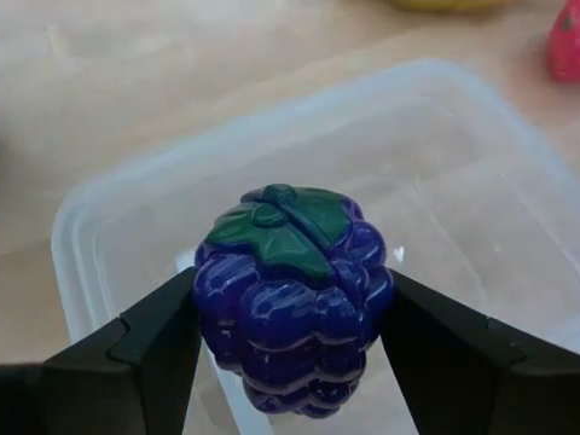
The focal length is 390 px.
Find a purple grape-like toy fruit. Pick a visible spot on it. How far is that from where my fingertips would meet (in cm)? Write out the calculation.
Where the fingertips would meet: at (295, 289), depth ≈ 11.0 cm
Purple grape-like toy fruit: at (295, 282), depth ≈ 7.7 cm
Ahead = object depth - fingertip depth = 7.7 - 11.0 = -3.3 cm
Right of the fingertips ≈ -0.3 cm
Down from the fingertips ≈ -0.7 cm
Total distance = sqrt(ahead^2 + right^2 + down^2) = sqrt((-3.3)^2 + (-0.3)^2 + (-0.7)^2) = 3.4 cm
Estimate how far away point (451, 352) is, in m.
0.07
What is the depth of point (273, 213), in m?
0.09
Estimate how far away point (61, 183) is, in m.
0.19
